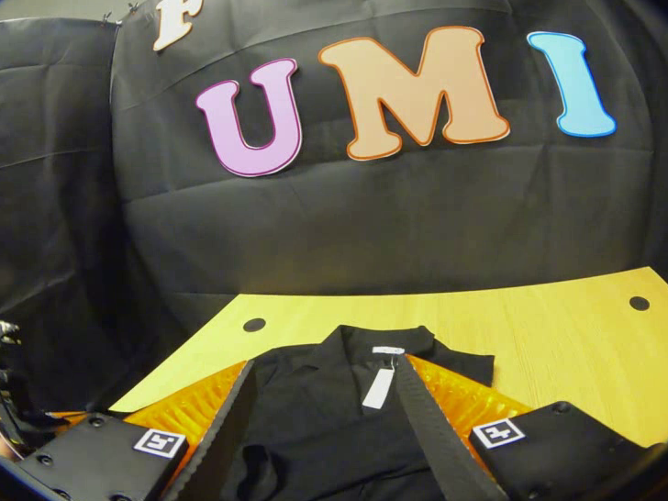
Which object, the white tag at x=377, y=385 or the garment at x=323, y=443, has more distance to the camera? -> The white tag.
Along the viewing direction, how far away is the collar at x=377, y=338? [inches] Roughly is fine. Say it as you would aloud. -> Twenty-one inches.
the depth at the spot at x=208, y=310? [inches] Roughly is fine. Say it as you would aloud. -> Thirty-nine inches.
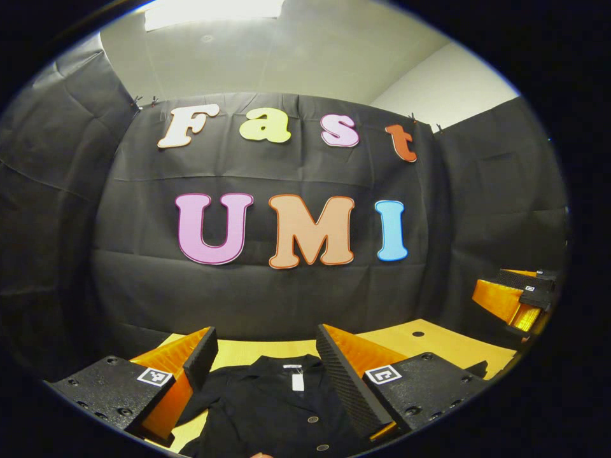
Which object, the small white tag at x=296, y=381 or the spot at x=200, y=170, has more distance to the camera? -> The spot at x=200, y=170.
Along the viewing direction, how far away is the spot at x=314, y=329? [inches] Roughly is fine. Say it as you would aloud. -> Twenty-seven inches.
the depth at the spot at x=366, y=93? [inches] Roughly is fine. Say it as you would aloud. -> Seventy-six inches.
